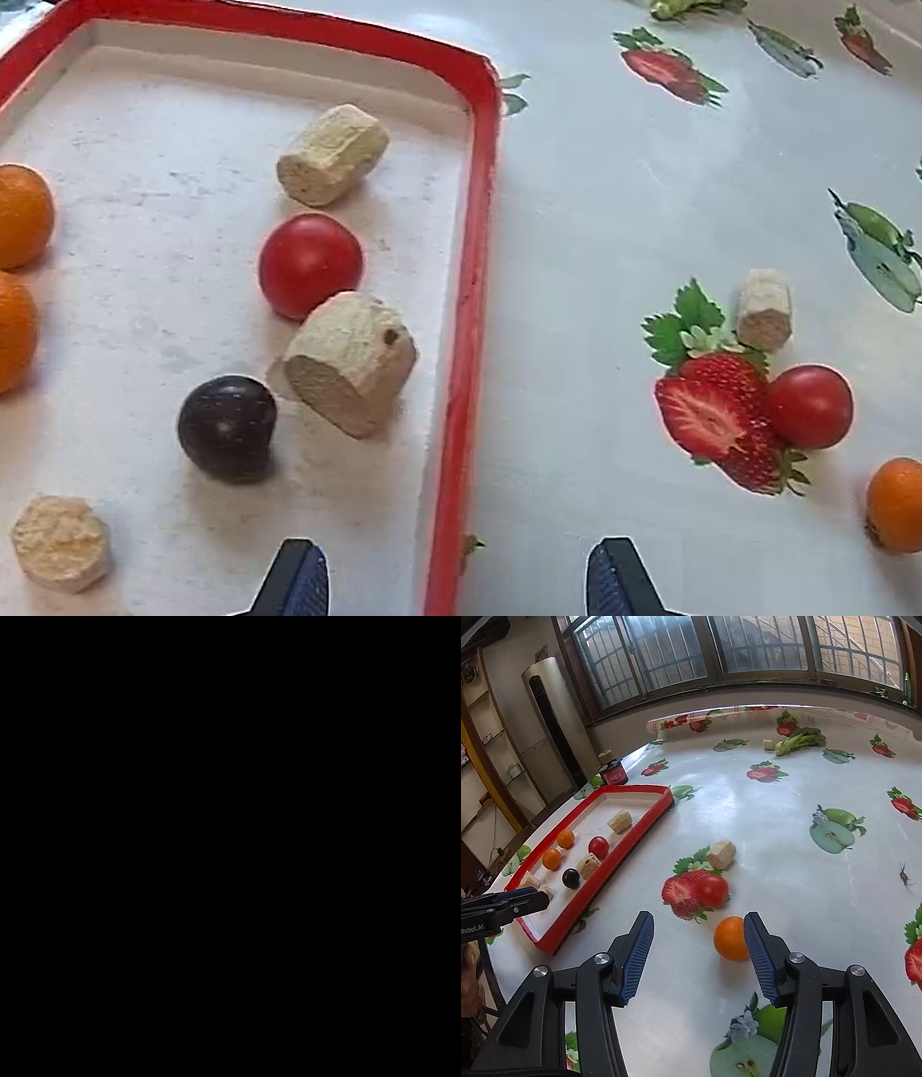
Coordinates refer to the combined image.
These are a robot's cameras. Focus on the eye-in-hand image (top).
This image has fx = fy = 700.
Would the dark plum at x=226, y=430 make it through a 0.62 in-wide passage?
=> No.
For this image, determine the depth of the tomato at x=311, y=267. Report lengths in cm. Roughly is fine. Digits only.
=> 20
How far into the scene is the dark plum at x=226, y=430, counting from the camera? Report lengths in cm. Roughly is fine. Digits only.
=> 17
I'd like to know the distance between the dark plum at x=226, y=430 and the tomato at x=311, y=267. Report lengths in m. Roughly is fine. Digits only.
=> 0.06
